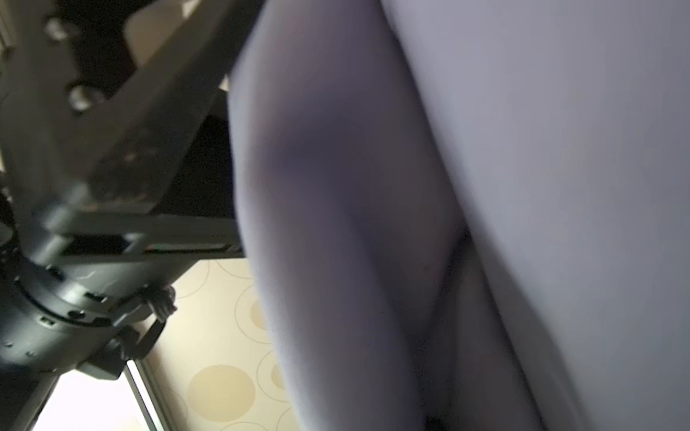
- The spot at pixel 266,372 — depth, in metres? A rough figure will do.
- Roughly 0.67 metres
- Next: the spot at pixel 191,330 or the spot at pixel 29,334, which is closer to the camera?
- The spot at pixel 29,334
- Can you tell how far the spot at pixel 16,398 is from the camera, in metres? A rough figure will do.
- Roughly 0.18 metres
- For the log: distance between the spot at pixel 29,334 and the spot at pixel 16,398, in metres? A rough figure will do.
- Roughly 0.04 metres
- I wonder if the spot at pixel 81,351 is further away from the camera than the spot at pixel 52,36.
- Yes
- From the camera, how far is the spot at pixel 38,143, in metres? A rough figure will do.
- Roughly 0.10 metres
